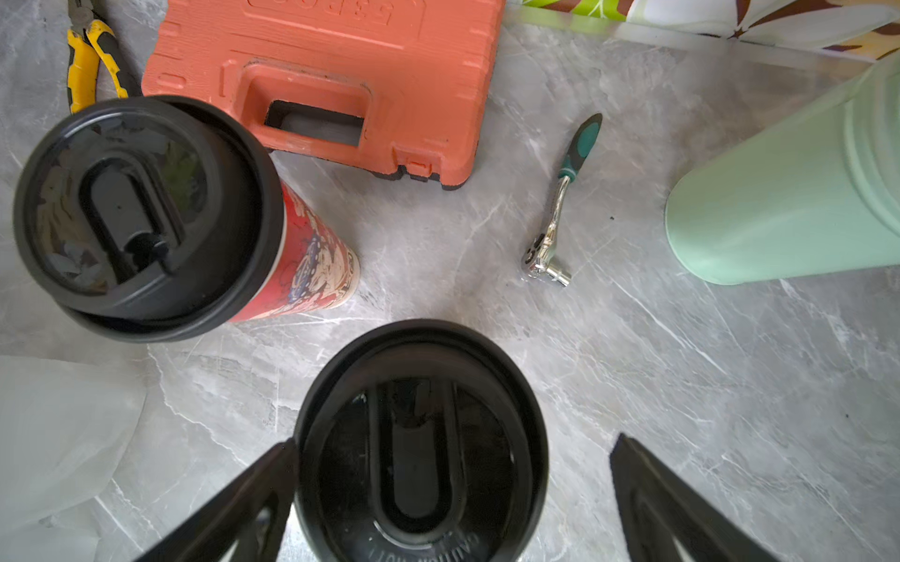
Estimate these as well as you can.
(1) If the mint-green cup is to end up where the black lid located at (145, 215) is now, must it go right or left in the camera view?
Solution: Left.
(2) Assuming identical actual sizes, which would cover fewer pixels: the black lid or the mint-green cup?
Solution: The mint-green cup.
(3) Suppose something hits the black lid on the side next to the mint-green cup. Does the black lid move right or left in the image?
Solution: Left.
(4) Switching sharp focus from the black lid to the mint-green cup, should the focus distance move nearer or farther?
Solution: Farther.
